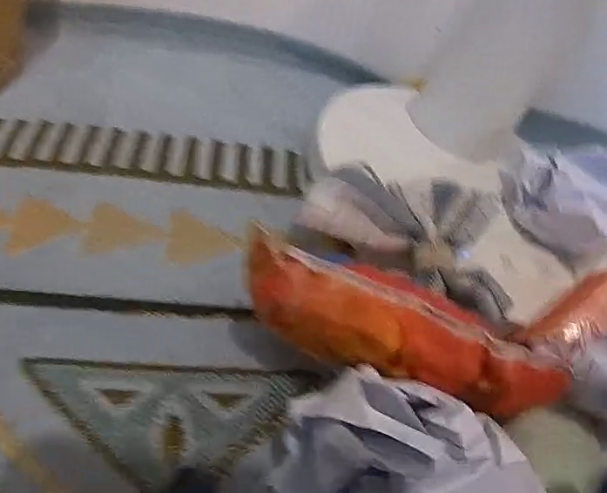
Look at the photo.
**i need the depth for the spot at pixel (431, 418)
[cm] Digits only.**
9.5

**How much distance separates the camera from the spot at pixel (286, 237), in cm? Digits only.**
18.9

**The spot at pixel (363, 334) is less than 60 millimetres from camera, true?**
no

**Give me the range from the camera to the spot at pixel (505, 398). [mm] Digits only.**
110

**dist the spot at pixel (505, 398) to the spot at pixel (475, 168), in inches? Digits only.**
6.0

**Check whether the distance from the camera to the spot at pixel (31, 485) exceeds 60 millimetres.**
yes

